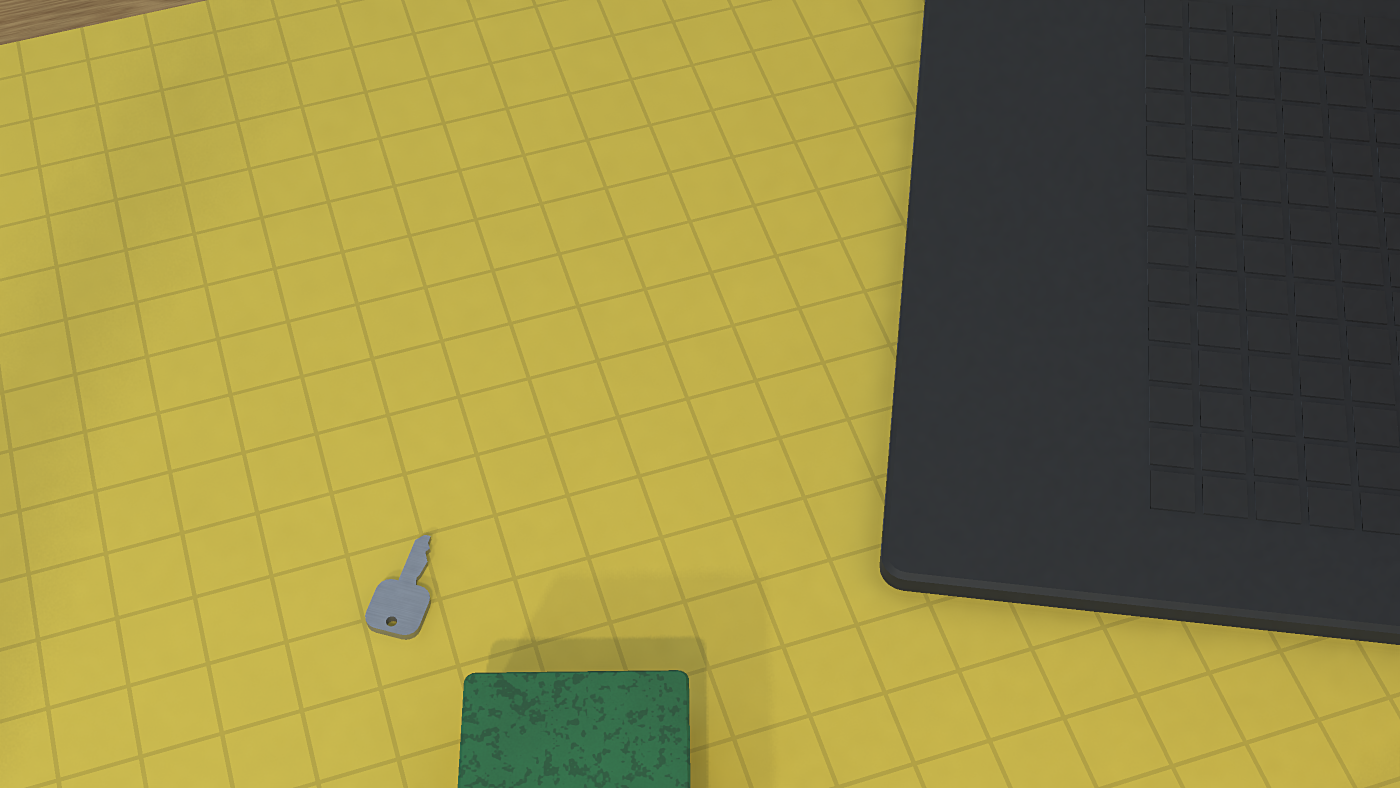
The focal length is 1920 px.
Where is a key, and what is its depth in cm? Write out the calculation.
Location: (402, 598)
Opposite edges: (387, 635), (428, 536)
Span in the image = √((428 - 387)² + (635 - 536)²) = 107 px
Physical span ≈ 4.1 cm
Depth = focal length × physical span / span in the image = 1920 × 4.1 / 107 = 73.6 cm
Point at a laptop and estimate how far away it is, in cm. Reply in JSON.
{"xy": [1154, 313], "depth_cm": 74.7}
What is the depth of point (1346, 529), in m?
0.693
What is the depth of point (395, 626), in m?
0.679
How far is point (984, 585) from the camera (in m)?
0.681
